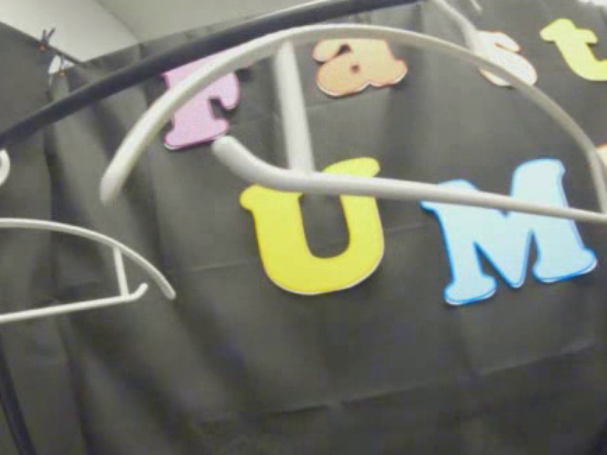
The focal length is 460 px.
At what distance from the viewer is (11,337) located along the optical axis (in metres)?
0.777

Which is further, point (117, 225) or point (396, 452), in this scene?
point (117, 225)

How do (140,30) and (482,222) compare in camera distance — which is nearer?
(482,222)

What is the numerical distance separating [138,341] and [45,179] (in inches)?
22.73

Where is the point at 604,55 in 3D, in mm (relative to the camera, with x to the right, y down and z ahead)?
(865, -578, 965)

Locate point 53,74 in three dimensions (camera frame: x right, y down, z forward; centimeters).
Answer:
(-79.2, -59.4, 121.9)

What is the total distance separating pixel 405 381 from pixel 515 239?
1.401ft

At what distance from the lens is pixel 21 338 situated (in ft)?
2.628

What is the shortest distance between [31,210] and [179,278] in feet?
1.466

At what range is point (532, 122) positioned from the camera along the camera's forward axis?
0.973 meters

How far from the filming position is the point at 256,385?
889mm

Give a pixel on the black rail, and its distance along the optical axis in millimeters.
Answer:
[343, 9], 274 millimeters

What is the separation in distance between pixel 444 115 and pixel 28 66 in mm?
1212

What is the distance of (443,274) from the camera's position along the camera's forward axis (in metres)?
0.912

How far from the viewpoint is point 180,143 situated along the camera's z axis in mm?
1106

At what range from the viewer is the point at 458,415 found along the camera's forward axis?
2.687ft

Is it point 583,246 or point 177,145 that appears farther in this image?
point 177,145

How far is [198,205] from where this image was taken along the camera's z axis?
102.4cm
